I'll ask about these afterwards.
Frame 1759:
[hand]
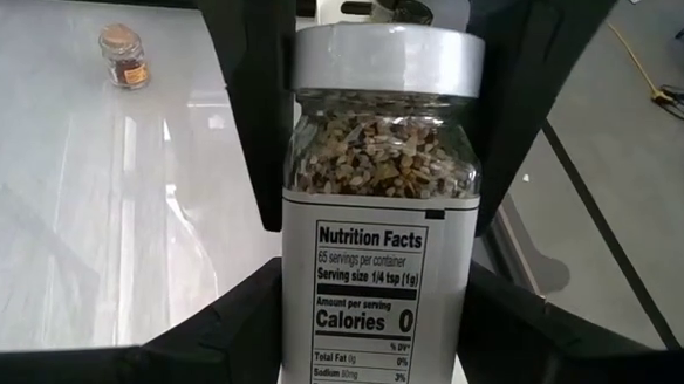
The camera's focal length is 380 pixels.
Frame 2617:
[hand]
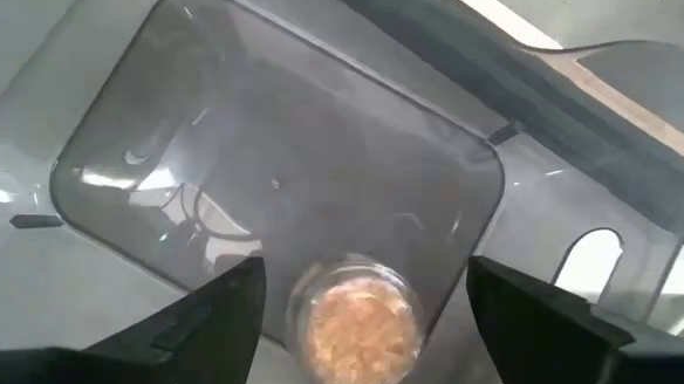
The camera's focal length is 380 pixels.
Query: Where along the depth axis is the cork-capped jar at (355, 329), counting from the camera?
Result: ~101 mm
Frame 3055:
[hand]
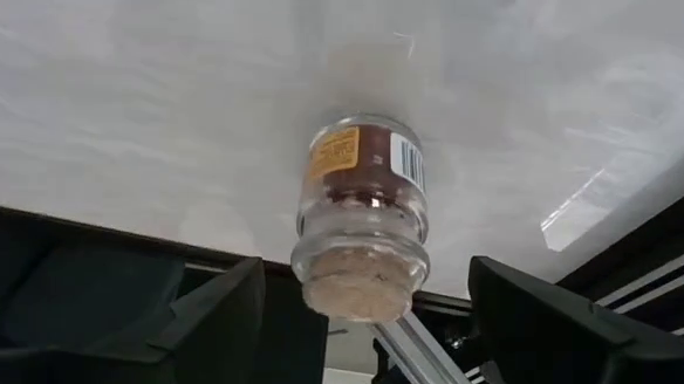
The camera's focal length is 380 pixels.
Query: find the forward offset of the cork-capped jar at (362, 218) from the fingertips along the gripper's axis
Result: ~10 mm
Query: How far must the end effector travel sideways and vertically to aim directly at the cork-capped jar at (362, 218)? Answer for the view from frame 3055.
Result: 3 mm left and 13 mm up
